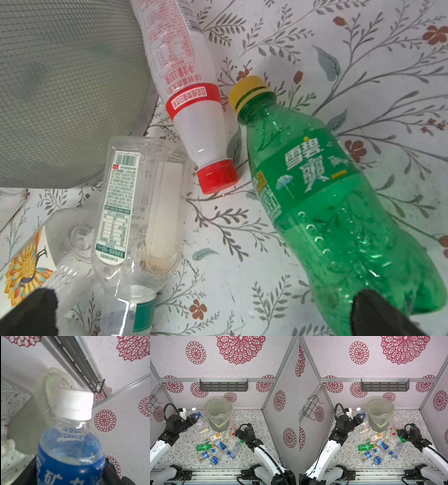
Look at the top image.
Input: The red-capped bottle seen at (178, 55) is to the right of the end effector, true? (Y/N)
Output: N.
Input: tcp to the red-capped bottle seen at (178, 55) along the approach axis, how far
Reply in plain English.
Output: 0.180 m from the fingertips.
